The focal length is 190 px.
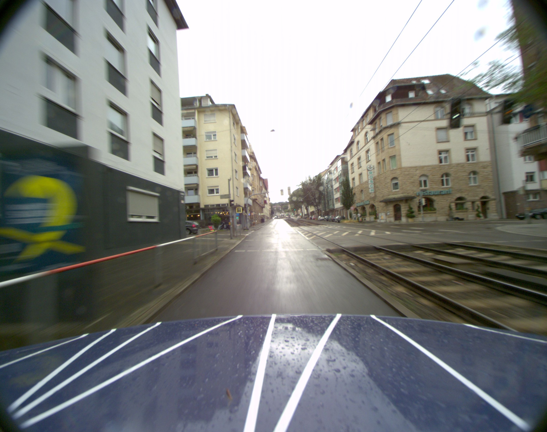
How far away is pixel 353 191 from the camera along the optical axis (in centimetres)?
3639

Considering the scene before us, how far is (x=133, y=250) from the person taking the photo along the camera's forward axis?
8451 mm

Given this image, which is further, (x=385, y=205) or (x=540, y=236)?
(x=385, y=205)

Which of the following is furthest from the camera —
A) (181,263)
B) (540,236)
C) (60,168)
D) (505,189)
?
(505,189)

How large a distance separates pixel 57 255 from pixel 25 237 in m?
0.53

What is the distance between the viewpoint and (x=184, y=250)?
9544 millimetres

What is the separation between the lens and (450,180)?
27.4 metres

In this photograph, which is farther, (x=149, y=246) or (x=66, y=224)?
(x=149, y=246)

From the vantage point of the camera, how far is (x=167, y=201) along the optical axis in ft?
36.7

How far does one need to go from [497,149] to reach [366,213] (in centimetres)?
1986

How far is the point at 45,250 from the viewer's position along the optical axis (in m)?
2.64

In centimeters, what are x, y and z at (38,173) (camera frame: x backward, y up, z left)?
(-267, 62, 327)

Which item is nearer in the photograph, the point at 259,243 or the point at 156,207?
the point at 156,207

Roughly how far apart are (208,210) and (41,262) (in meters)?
28.3

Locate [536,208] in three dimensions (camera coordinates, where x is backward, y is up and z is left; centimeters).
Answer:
(-2216, 108, -3028)

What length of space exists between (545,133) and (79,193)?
20.1 m

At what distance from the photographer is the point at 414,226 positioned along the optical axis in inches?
558

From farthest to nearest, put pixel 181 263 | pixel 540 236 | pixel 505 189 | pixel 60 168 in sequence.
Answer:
pixel 505 189 > pixel 540 236 > pixel 181 263 > pixel 60 168

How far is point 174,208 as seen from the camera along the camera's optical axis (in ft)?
39.1

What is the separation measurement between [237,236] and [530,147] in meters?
21.0

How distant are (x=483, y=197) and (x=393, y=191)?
12496 millimetres

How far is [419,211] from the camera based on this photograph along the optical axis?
27374 millimetres

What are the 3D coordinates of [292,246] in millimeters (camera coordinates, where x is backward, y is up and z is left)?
(-8644, -1272, -803)
